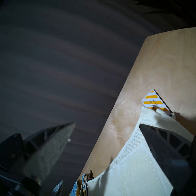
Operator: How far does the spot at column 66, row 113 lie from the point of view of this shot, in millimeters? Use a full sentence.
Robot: From the lens, the spot at column 66, row 113 is about 950 millimeters away.
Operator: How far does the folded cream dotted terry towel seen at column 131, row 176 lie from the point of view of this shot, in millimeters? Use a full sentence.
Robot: From the lens, the folded cream dotted terry towel seen at column 131, row 176 is about 178 millimeters away.
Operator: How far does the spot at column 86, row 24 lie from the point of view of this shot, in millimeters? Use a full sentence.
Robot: From the lens, the spot at column 86, row 24 is about 673 millimeters away.
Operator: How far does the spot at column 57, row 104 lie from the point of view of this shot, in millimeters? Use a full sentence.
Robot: From the lens, the spot at column 57, row 104 is about 905 millimeters away.
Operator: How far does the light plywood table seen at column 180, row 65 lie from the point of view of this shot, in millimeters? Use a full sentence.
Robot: From the lens, the light plywood table seen at column 180, row 65 is about 155 millimeters away.
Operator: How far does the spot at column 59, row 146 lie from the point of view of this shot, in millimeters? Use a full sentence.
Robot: From the lens, the spot at column 59, row 146 is about 83 millimeters away.
